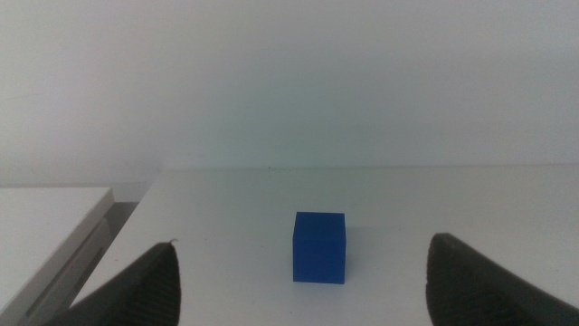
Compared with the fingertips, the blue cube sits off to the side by 2.4 centimetres right.
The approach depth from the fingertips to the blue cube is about 23.0 centimetres.
